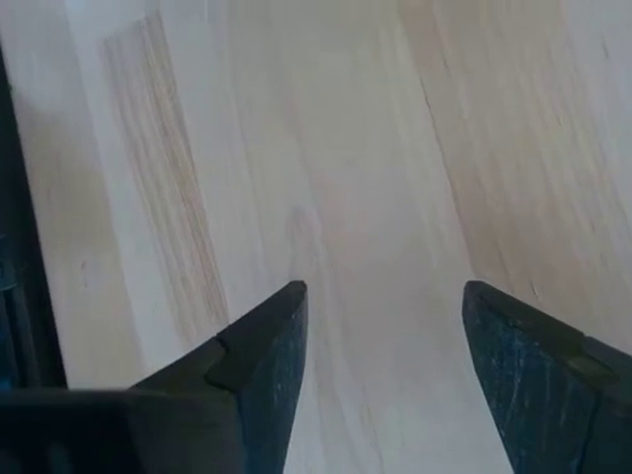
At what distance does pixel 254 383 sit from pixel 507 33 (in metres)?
0.130

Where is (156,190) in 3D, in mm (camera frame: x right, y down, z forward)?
(-67, -20, 184)

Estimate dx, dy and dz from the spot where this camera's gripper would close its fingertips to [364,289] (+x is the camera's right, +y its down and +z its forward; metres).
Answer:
(-0.001, 0.000, 0.042)

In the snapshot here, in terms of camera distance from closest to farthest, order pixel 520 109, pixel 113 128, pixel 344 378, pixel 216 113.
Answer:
pixel 520 109 < pixel 344 378 < pixel 216 113 < pixel 113 128

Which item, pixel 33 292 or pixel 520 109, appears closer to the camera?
pixel 520 109

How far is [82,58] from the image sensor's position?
0.200 meters

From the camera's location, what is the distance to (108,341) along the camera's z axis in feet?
0.637

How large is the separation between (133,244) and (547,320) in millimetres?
165

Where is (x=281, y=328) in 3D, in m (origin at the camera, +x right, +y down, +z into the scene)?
(-0.007, 0.018, 0.083)

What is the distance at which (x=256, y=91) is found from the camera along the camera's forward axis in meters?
0.166

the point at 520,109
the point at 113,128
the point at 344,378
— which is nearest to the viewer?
the point at 520,109

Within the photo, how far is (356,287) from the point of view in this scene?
0.151m

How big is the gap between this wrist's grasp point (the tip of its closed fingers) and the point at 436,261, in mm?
41

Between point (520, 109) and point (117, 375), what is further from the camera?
point (117, 375)

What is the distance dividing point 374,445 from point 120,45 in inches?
7.67

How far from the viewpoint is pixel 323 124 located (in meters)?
0.156

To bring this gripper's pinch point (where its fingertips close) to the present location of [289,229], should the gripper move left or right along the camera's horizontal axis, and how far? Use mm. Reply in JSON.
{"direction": "left", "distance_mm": 28}

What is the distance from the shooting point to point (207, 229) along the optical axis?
0.572ft

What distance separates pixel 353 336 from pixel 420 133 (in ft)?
0.244

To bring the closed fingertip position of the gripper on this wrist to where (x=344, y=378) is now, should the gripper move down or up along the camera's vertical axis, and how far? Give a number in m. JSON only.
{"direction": "down", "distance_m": 0.032}

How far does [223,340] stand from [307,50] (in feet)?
0.394

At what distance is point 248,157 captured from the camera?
167 millimetres

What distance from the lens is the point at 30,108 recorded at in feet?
0.698

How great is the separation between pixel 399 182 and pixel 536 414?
0.090m

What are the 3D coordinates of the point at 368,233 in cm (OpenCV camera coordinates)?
(1.9, -0.1, 14.9)

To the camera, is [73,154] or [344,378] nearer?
[344,378]

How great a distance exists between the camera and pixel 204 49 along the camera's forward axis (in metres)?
0.175
